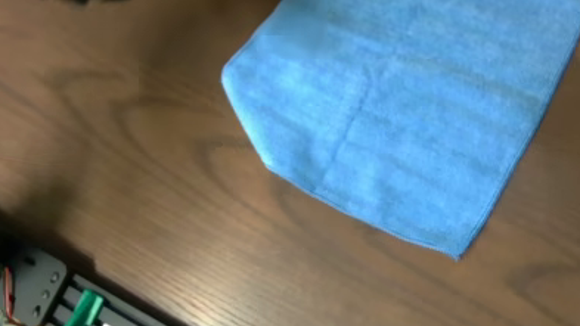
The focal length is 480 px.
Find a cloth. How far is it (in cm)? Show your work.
Location: (391, 77)
Edges: (276, 10), (533, 131)
Size in the image = √((533 − 276)² + (131 − 10)²) = 284 px
Actual size ≈ 28.8 cm
Depth = focal length × actual size / size in the image = 480 × 28.8 / 284 = 48.7 cm
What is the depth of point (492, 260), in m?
0.42
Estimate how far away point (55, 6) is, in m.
0.57
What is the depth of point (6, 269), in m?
0.47
